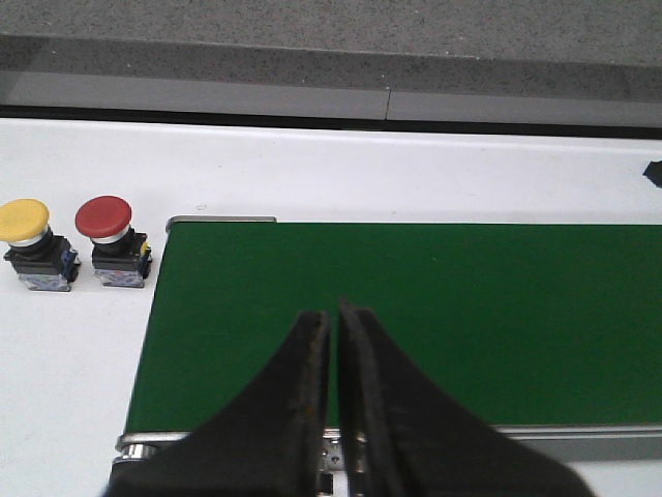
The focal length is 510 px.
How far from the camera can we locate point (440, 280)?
1.146ft

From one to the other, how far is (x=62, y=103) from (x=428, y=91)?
37.9 centimetres

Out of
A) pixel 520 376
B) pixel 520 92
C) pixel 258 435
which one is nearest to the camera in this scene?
pixel 258 435

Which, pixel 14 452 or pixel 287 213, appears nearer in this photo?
pixel 14 452

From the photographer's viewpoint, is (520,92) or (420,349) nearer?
(420,349)

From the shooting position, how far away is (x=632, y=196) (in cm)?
50.6

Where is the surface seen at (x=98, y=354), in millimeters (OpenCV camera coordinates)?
(-169, 94, 371)

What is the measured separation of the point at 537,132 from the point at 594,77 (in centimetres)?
8.2

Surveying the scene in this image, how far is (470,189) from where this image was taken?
0.502m

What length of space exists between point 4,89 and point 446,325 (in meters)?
0.492

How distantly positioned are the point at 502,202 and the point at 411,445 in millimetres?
459

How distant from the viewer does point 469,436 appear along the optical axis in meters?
0.066

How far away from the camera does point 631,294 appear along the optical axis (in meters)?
0.349

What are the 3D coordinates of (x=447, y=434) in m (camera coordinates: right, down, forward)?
(0.015, 0.027, 0.067)

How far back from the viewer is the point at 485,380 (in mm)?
305

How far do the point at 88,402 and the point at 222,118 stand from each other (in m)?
0.310

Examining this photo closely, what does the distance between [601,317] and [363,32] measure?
0.328 metres

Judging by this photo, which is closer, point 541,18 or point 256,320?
point 256,320

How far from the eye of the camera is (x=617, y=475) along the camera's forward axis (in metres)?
0.339

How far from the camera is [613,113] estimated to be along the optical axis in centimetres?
54.2

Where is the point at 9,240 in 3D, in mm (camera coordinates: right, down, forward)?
(-218, 10, 346)

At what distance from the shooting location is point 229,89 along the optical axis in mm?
513

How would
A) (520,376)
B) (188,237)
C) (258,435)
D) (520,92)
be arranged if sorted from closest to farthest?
(258,435) → (520,376) → (188,237) → (520,92)
